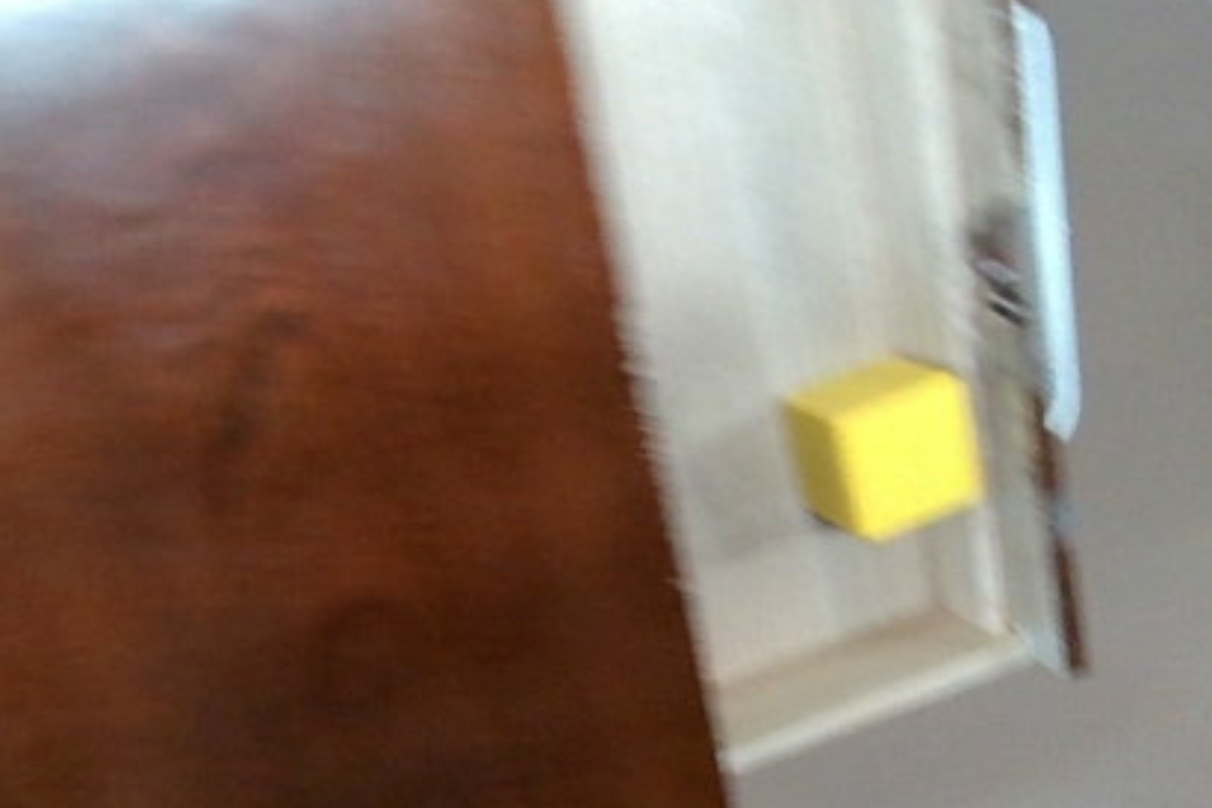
What does the yellow block near column 889, row 452 measure across in cm? 6.9 centimetres
Quick one: depth of the yellow block near column 889, row 452 in cm? 44.5 centimetres
